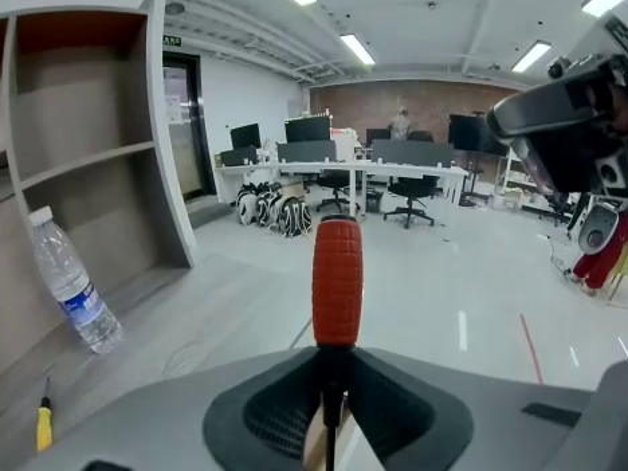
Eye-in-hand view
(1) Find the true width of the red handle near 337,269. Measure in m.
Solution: Approximately 0.024m.
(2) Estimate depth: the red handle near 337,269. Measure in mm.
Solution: Approximately 97mm.
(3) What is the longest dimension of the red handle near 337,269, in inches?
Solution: Approximately 2.6in.
